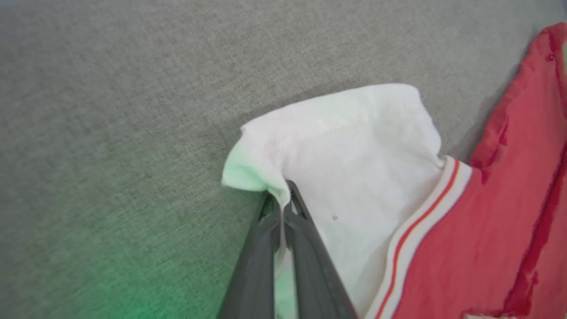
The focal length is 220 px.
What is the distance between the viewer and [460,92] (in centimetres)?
17.8

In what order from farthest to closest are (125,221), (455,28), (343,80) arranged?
(455,28) → (343,80) → (125,221)

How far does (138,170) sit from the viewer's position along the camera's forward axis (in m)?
0.10

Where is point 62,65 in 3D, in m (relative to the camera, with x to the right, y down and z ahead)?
(-0.097, -0.038, 0.093)

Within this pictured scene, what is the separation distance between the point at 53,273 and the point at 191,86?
0.328 ft

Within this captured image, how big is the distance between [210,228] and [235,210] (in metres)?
0.01

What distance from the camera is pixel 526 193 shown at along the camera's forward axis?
0.569 feet

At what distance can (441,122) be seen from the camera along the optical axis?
169 millimetres

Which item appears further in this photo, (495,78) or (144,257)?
(495,78)

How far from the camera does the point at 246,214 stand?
0.11 metres

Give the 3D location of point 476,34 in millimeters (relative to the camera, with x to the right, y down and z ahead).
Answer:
(182, -109, 196)

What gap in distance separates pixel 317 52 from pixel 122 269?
0.15m

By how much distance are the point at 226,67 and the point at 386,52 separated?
0.12 metres

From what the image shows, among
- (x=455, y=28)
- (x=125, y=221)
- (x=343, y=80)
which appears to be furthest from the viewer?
(x=455, y=28)

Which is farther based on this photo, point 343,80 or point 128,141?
point 343,80

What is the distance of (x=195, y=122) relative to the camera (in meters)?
0.11

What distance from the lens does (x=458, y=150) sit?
17.3 cm

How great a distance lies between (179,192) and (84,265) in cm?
4.8

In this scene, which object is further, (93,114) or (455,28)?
(455,28)

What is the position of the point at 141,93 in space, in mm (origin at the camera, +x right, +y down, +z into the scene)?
(-67, -27, 103)

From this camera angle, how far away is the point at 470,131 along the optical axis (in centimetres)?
18.0

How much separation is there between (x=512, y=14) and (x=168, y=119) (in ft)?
1.20

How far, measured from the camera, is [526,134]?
0.601 ft
